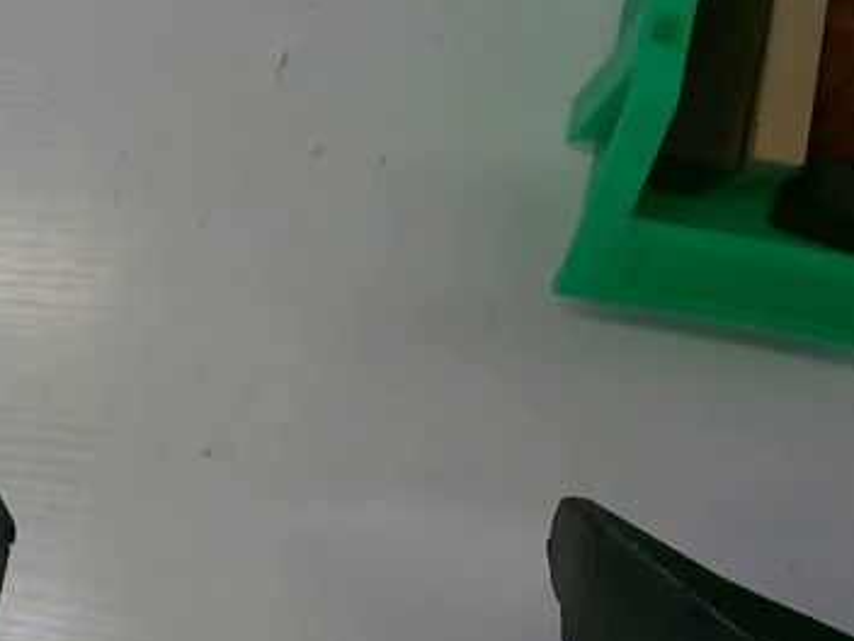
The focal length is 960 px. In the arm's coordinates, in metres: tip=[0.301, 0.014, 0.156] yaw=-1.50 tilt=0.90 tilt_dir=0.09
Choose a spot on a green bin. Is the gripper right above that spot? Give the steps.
Green bin: at (775, 307)
Going straight down, the gripper lands at: (312, 471)
Gap right in the image ≈ 0.129 m
Gap up in the image ≈ 0.046 m
Image right, in the arm's axes = (cos(yaw), sin(yaw)) = (cos(-1.50), sin(-1.50)) = (0.071, -0.997)
Image up, in the arm's axes = (-sin(yaw), cos(yaw)) = (0.997, 0.071)
Move = gap right × image right + gap up × image up = 0.129 × (0.071, -0.997) + 0.046 × (0.997, 0.071) = (0.055, -0.125) m
Goal = tip + move = (0.301, 0.014) + (0.055, -0.125) = (0.356, -0.111) m
Length of the move = √(0.055² + (-0.125)²) = 0.137 m
Lined up (within 0.02 m)? 0.137 ≥ 0.02, so no
